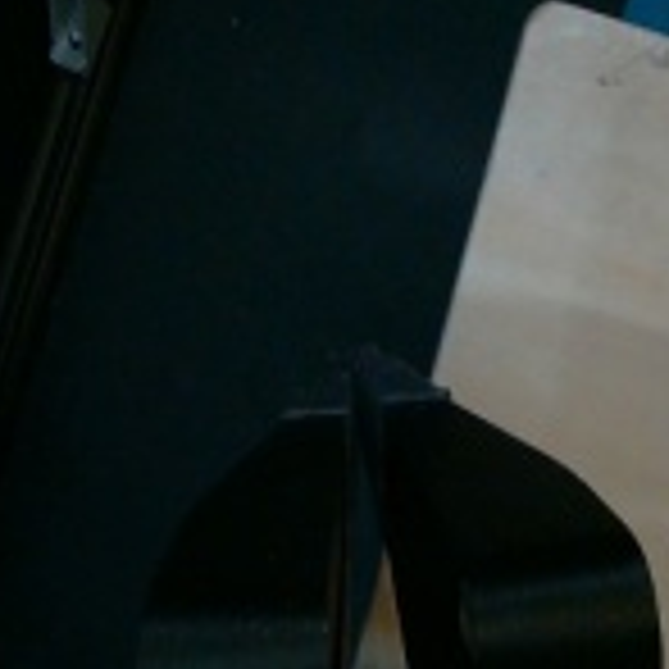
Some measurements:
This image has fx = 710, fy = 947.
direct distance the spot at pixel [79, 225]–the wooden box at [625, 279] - 28.5 centimetres
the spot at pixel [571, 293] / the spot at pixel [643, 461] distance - 3.7 centimetres
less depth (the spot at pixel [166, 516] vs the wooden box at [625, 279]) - the wooden box at [625, 279]
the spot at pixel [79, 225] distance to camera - 37.5 centimetres
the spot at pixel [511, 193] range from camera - 19.6 centimetres
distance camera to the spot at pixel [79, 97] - 36.6 centimetres
